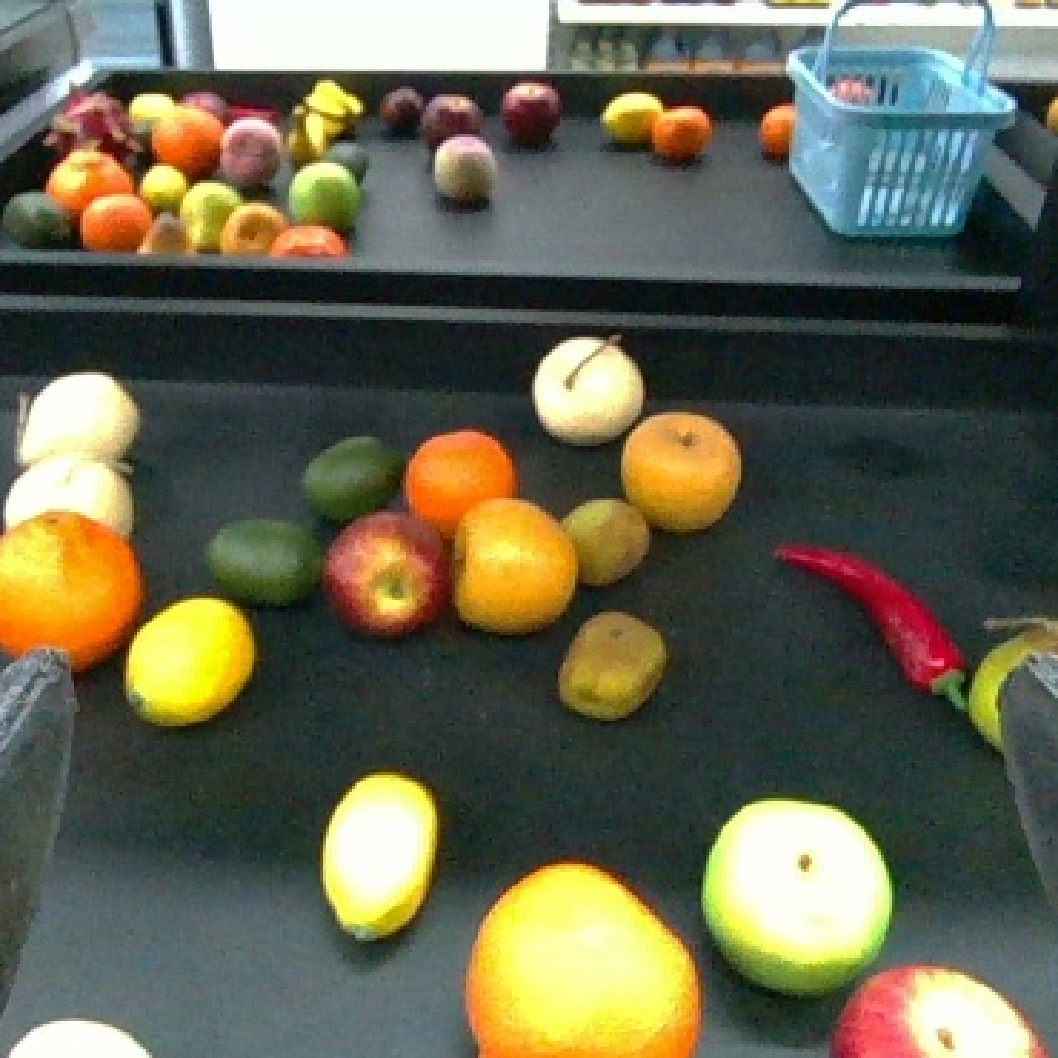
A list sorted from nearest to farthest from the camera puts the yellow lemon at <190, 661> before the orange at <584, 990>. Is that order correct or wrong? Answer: wrong
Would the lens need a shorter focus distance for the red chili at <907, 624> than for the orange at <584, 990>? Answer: no
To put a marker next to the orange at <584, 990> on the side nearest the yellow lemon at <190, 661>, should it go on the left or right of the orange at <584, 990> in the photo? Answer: left
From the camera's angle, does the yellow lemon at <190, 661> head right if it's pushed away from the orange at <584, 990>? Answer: no
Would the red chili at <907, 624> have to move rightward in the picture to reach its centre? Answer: no
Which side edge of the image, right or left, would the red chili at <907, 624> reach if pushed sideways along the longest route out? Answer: left
